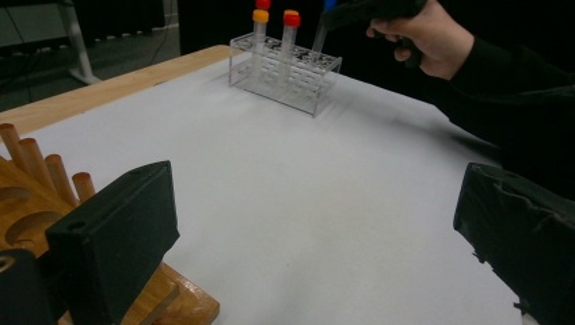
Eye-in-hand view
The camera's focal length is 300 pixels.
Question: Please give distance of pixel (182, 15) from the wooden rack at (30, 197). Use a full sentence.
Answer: Pixel (182, 15) and the wooden rack at (30, 197) sit about 146.1 cm from each other.

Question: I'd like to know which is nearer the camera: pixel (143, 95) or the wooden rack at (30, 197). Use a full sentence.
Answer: In this photo, of pixel (143, 95) and the wooden rack at (30, 197), the one closer to the camera is the wooden rack at (30, 197).

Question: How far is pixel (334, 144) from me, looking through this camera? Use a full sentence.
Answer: From the lens, pixel (334, 144) is about 39.5 cm away.

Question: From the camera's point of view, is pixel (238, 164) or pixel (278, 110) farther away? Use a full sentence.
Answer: Depth comparison of pixel (278, 110) and pixel (238, 164): the farther is pixel (278, 110).

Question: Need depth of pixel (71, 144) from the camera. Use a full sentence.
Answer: From the viewpoint of this photo, pixel (71, 144) is 31.7 cm away.

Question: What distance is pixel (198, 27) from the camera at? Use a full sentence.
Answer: The estimated depth of pixel (198, 27) from the camera is 144.3 cm.

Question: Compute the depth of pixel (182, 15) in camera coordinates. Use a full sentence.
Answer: The z-distance from the camera to pixel (182, 15) is 137.9 cm.

